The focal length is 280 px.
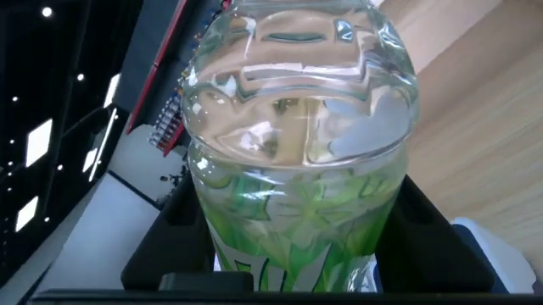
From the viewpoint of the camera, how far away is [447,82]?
0.403 metres

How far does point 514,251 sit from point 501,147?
4.87 inches

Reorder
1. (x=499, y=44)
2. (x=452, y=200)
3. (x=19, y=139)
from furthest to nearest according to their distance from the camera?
(x=19, y=139)
(x=499, y=44)
(x=452, y=200)

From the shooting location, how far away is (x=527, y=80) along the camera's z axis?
0.982ft

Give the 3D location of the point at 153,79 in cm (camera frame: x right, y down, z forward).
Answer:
(-78.4, -48.8, 185.2)

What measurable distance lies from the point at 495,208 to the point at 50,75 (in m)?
3.510

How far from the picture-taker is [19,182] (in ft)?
10.048

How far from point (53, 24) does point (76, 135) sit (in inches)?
59.03

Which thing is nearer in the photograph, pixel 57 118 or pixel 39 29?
pixel 39 29

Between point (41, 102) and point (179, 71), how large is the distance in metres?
1.874

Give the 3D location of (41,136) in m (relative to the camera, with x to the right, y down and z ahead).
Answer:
(-2.505, -0.166, 3.001)

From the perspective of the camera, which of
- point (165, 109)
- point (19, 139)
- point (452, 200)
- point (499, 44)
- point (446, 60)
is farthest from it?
point (19, 139)

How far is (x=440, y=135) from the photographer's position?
1.187 feet

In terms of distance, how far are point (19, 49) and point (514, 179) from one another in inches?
127.05

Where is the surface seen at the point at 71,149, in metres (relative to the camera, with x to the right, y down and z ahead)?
(-2.586, -0.033, 3.575)

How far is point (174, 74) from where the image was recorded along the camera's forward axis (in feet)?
6.325

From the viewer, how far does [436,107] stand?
15.60 inches

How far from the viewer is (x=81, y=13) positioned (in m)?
2.660

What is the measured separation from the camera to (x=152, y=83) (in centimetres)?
187.6

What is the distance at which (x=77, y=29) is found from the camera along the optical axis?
2.702 m

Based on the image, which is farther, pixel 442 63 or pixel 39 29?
pixel 39 29

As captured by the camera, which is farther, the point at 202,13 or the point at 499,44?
the point at 202,13

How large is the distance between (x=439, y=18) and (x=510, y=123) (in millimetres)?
217
